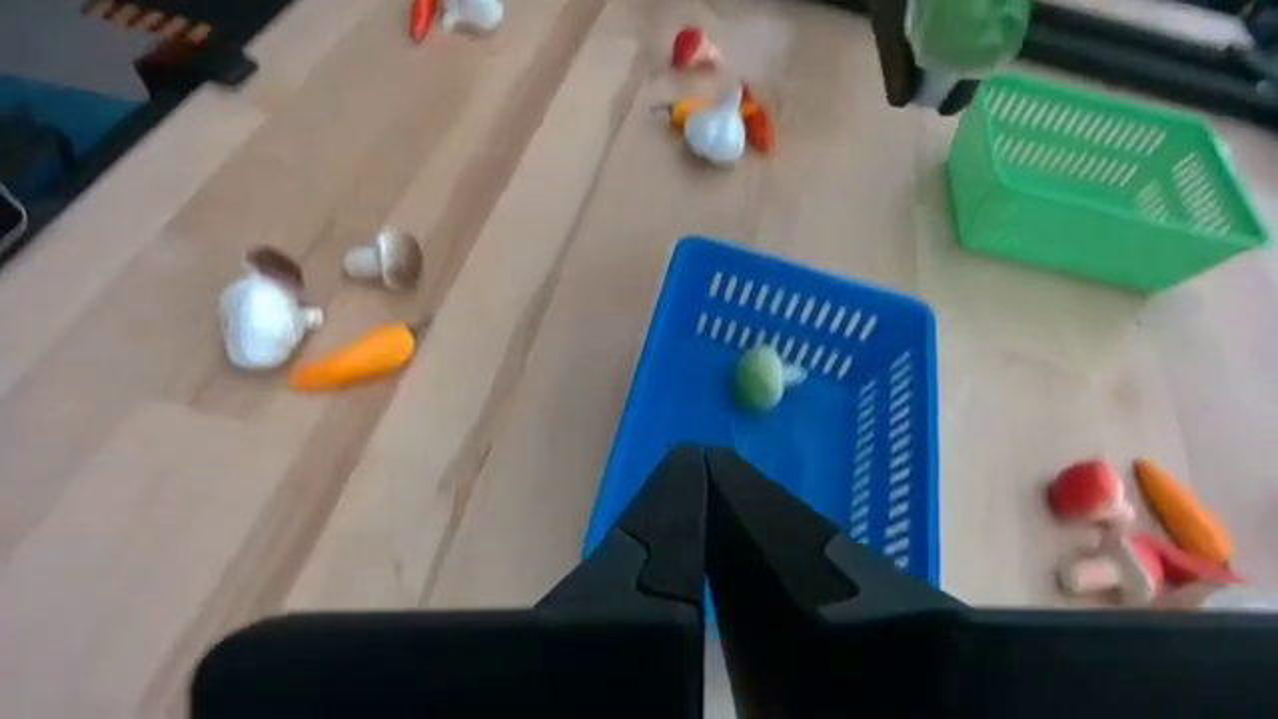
Weighing the mushroom at (384, 260) against the garlic bulb at (711, 128) for camera distance, the nearer is the mushroom.
The breadth of the garlic bulb at (711, 128) is about 3.3 centimeters.
From the lens, the blue basket is about 29.4 centimeters away.
The mushroom at (384, 260) has a width of 3.0 centimeters.
As far as I can tell, the orange carrot at (1191, 526) is 28.9 centimeters from the camera.
